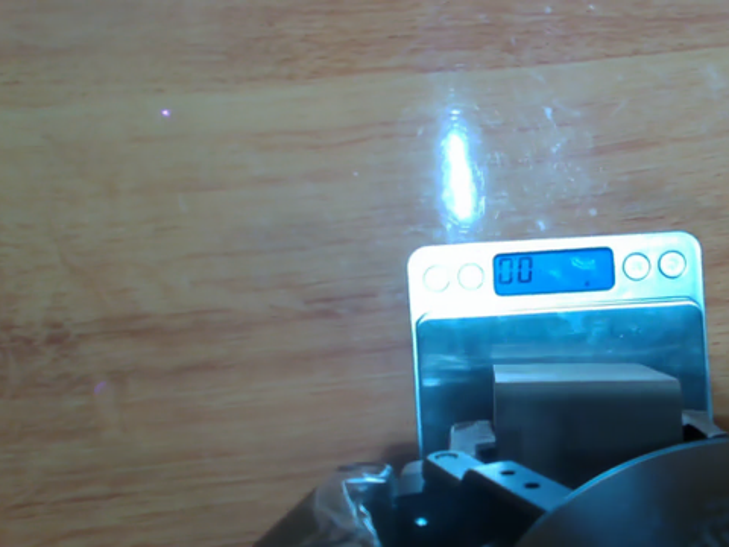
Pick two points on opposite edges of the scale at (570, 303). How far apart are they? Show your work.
True span ≈ 10.4 cm
Edges: (414, 352), (705, 333)
Span in pixels = √((705 − 414)² + (352 − 333)²) = 292 px
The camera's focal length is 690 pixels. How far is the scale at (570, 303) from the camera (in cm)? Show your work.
Depth = focal length × true span ÷ span in pixels = 690 × 10.4 ÷ 292 = 24.6 cm
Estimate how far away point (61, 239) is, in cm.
26.4
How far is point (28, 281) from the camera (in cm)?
26.4
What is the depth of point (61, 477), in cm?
26.3
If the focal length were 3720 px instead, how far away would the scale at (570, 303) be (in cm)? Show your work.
Depth = focal length × true span ÷ span in pixels = 3720 × 10.4 ÷ 292 = 132.5 cm
